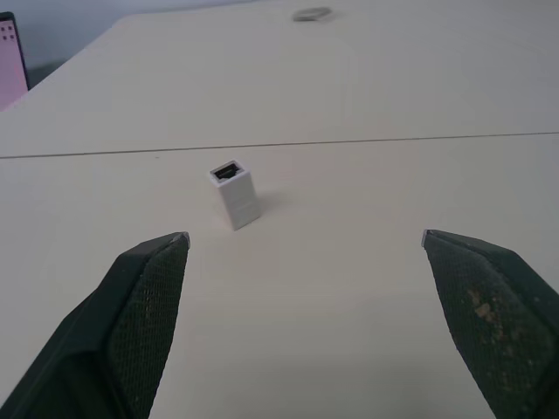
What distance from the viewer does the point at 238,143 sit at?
276 mm

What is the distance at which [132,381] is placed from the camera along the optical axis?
63mm

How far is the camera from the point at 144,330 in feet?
0.23

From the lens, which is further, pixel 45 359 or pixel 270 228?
pixel 270 228

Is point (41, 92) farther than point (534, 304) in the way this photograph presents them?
Yes

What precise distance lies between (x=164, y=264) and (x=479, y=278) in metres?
0.07

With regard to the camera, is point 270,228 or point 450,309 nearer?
point 450,309

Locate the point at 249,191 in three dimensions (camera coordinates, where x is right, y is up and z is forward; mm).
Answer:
(-17, 11, 199)

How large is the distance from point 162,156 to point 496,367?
264 mm

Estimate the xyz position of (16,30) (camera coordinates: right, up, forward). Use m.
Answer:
(-0.465, 0.319, 0.600)

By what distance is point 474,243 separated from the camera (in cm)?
8.0

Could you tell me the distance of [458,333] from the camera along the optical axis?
8.2cm

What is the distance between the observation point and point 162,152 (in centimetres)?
28.5

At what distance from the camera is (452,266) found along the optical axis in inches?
3.35

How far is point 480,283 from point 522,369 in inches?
0.69

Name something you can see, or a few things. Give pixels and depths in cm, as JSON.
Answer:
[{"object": "white coupler", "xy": [234, 193], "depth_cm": 19.3}]

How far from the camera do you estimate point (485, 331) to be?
0.233ft

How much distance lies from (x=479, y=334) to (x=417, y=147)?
192 millimetres
